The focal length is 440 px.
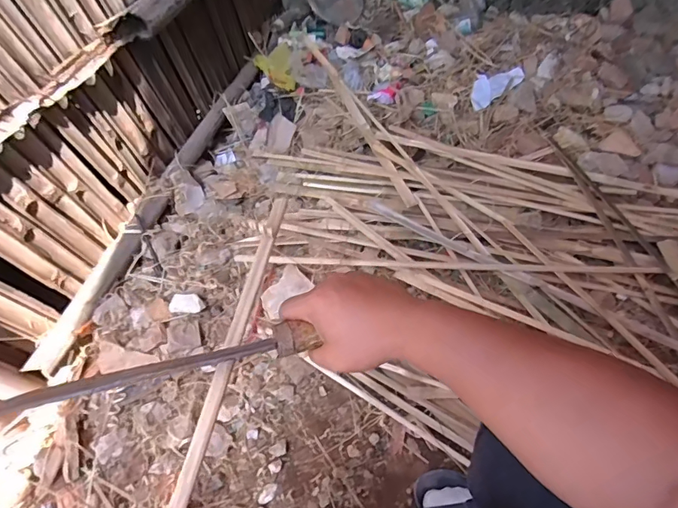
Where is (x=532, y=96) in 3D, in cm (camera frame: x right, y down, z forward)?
(51.6, -42.0, 111.3)

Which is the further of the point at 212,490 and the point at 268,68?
the point at 268,68

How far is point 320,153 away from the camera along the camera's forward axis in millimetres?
1052

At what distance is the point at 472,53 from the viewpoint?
124.2 cm

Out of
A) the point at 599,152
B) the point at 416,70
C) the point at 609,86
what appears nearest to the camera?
the point at 599,152

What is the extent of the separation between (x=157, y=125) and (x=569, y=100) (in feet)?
3.43

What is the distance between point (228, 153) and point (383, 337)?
0.94 m

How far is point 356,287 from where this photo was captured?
1.273 ft

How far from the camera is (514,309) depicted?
31.99 inches

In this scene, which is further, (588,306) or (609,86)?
(609,86)

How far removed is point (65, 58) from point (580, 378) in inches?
37.91

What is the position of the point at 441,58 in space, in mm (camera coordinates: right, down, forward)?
(305, -577, 1263)

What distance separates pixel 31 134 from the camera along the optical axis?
809mm

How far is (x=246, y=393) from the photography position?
0.82 meters

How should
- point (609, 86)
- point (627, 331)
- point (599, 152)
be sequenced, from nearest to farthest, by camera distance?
point (627, 331), point (599, 152), point (609, 86)

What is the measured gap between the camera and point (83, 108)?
0.89m

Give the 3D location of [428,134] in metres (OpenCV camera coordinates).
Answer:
(0.236, -0.311, 1.119)

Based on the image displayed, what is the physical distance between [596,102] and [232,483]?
1210mm

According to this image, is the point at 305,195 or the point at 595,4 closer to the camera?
the point at 305,195

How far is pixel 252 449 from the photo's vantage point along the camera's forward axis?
30.72 inches

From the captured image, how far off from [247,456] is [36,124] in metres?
0.68

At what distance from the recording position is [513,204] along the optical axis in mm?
901

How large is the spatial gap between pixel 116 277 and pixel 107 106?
34.8 cm
